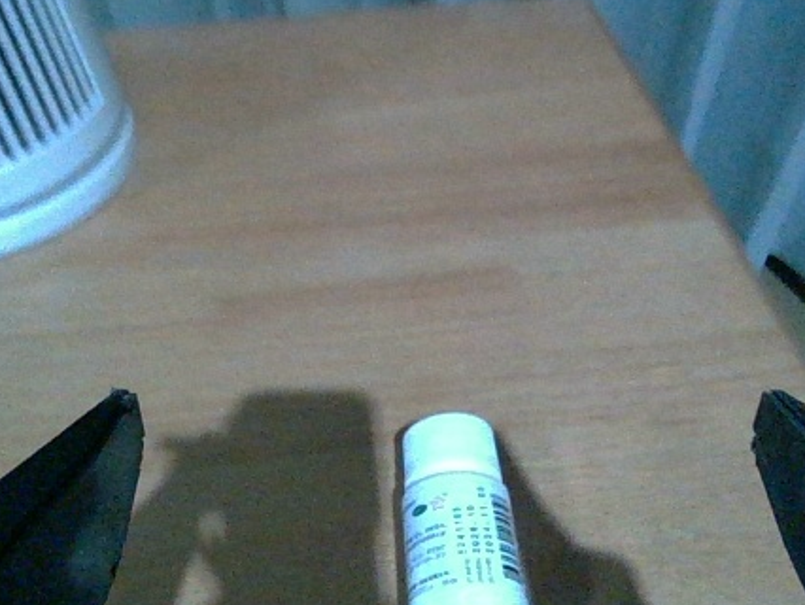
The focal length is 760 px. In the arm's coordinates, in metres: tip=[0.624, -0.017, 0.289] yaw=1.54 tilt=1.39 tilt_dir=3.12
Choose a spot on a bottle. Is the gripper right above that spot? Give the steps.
Bottle: pixel (458, 556)
Spot straight below the gripper: below the picture
Offset right in the picture ≈ 0.004 m
Offset up in the picture ≈ 0.026 m
Picture right, in the arm's axes = (cos(yaw), sin(yaw)) = (cos(1.54), sin(1.54)) = (0.031, 1.000)
Picture up, in the arm's axes = (-sin(yaw), cos(yaw)) = (-1.000, 0.031)
Move = offset right · picture right + offset up · picture up = 0.004 · (0.031, 1.000) + 0.026 · (-1.000, 0.031) = (-0.026, 0.005) m
Goal = tip + move = (0.624, -0.017) + (-0.026, 0.005) = (0.598, -0.012) m
Distance to move = √((-0.026)² + 0.005²) = 0.026 m
Lined up (within 0.02 m)? 0.026 ≥ 0.02, so no
